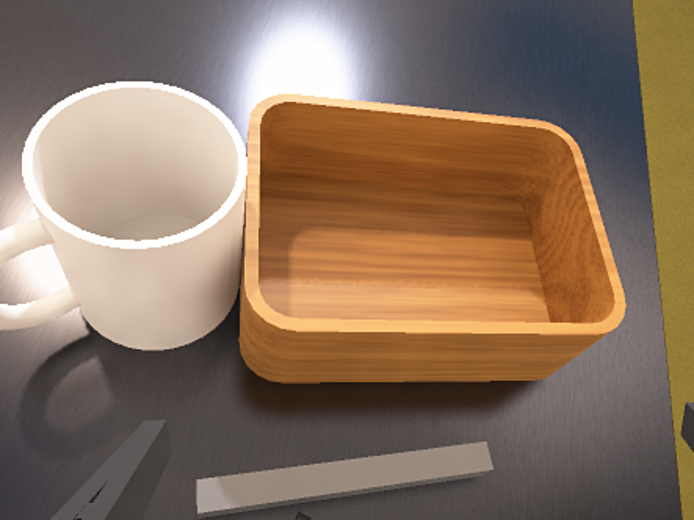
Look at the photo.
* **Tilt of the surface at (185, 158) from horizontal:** 90°
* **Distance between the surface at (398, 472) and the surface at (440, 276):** 11.2 cm
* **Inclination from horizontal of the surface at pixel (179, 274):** 90°
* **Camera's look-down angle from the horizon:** 58°
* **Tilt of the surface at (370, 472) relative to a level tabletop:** 0°
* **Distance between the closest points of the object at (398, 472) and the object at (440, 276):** 3.4 cm
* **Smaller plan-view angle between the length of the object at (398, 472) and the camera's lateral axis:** 8°
